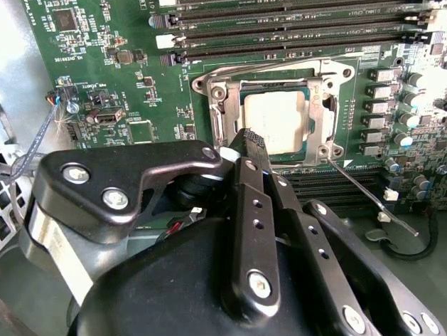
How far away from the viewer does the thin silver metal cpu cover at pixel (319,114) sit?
Maybe 17.3 centimetres.
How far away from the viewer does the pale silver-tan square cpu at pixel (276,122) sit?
Maybe 18.4 centimetres.
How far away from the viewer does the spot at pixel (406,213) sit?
Maybe 23.4 centimetres.
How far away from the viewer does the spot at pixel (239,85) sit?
Maybe 17.3 centimetres.
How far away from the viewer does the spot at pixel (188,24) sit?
Maybe 15.9 centimetres.
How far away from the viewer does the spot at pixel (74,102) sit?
Maybe 18.7 centimetres.
